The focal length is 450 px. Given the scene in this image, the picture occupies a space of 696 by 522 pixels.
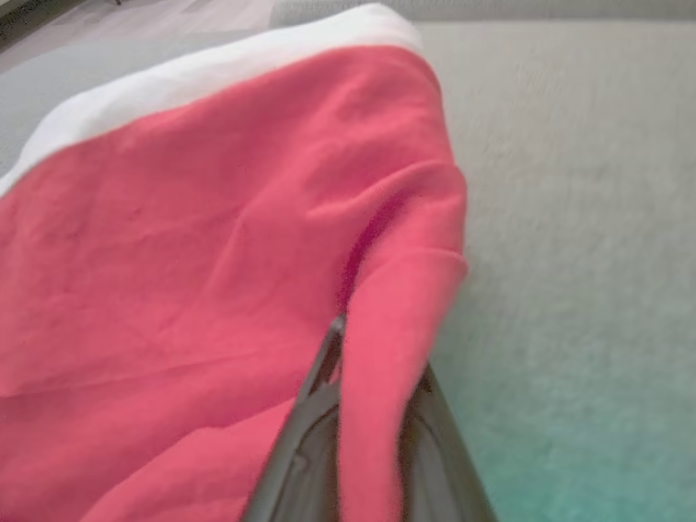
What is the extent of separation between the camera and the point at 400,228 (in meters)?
0.092

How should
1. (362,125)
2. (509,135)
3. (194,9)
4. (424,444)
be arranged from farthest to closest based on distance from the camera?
(194,9) > (509,135) > (362,125) > (424,444)

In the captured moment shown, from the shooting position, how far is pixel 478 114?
0.210 metres

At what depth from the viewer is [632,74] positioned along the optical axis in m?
0.213

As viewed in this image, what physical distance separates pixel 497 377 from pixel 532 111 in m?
0.134

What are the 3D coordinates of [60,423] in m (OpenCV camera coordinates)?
(-0.069, 0.039, 0.108)

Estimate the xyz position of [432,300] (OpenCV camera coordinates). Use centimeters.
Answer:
(1.5, 0.7, 8.2)

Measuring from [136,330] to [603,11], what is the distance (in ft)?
1.558

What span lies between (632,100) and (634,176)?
0.055 m

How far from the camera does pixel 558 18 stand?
0.425 meters

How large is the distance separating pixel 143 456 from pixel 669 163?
195 mm

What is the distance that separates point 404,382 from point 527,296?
0.270 feet

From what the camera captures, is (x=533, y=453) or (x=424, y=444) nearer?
(x=424, y=444)

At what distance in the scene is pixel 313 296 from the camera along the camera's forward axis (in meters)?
0.104

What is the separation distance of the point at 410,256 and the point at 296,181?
32 mm

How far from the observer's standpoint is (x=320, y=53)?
0.107 metres

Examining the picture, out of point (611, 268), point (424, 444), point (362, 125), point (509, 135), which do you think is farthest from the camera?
point (509, 135)

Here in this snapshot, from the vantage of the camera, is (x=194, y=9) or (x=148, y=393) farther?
(x=194, y=9)

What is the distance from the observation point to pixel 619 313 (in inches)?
5.04

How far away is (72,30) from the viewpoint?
6.187ft

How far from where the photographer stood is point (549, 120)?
0.197 metres

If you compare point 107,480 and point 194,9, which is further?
point 194,9

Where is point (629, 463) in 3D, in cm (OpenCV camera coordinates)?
(6.8, 4.9, 10.3)
